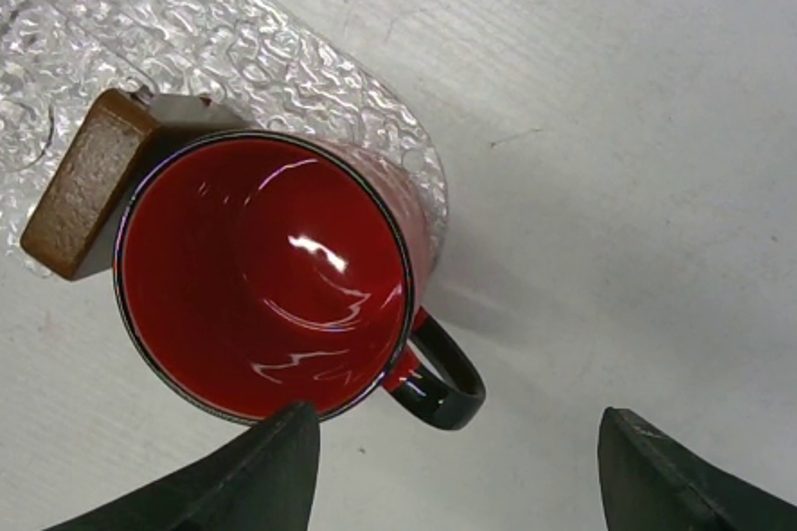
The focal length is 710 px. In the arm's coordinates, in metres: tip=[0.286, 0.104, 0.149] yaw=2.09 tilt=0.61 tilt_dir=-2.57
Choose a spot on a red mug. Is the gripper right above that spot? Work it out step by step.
Red mug: at (270, 254)
Going straight down, the gripper lands at: (473, 286)
Gap right in the picture ~ -0.080 m
Gap up in the picture ~ 0.015 m
Picture right, in the arm's axes = (cos(yaw), sin(yaw)) = (cos(2.09), sin(2.09)) = (-0.496, 0.868)
Picture up, in the arm's axes = (-sin(yaw), cos(yaw)) = (-0.868, -0.496)
Move = gap right * picture right + gap up * picture up = -0.080 * (-0.496, 0.868) + 0.015 * (-0.868, -0.496) = (0.027, -0.077) m
Goal = tip + move = (0.286, 0.104) + (0.027, -0.077) = (0.313, 0.027) m
Length of the move = sqrt(0.027**2 + (-0.077)**2) = 0.082 m
Lined up (within 0.02 m)? 0.082 >= 0.02, so no
